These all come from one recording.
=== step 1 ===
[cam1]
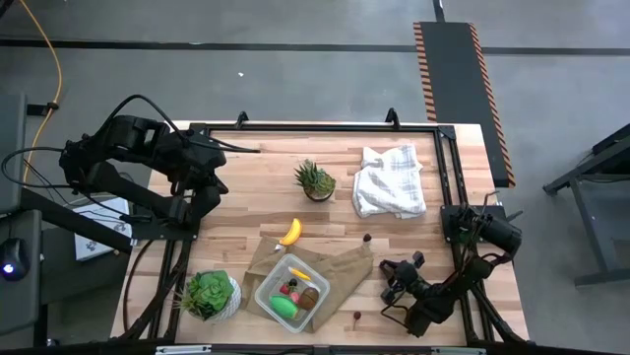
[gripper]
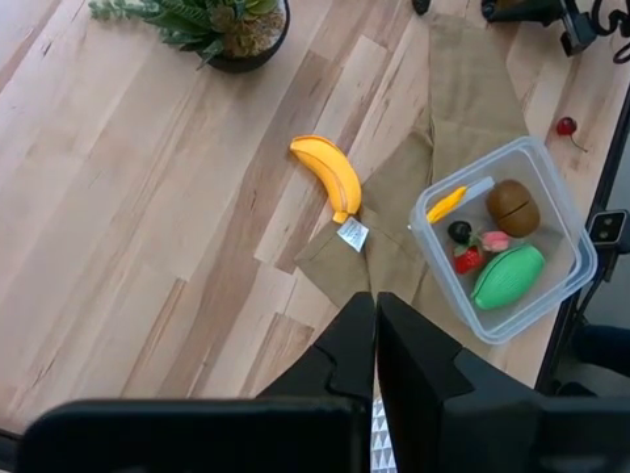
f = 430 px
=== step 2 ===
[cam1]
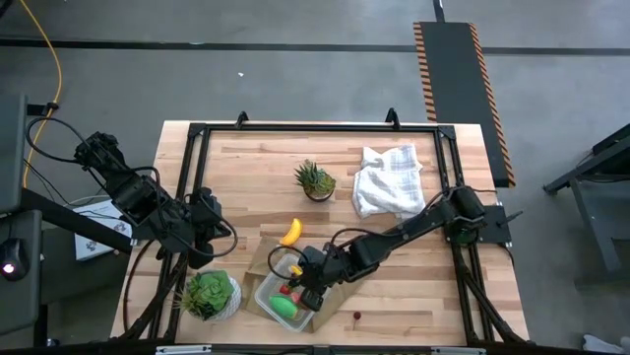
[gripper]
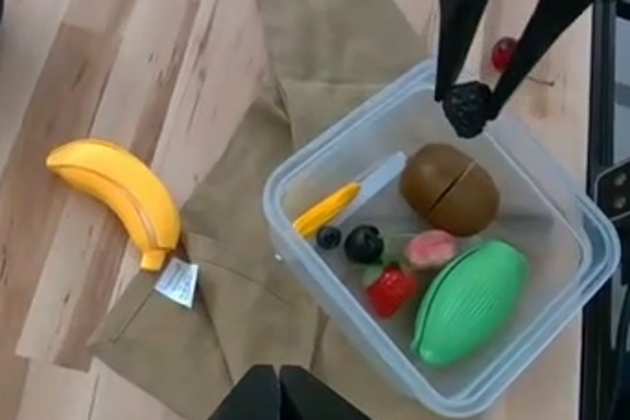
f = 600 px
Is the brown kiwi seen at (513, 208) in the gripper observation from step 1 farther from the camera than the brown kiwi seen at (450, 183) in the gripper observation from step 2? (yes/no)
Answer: Yes.
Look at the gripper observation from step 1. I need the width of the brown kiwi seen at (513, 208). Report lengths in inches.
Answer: ~1.9 in.
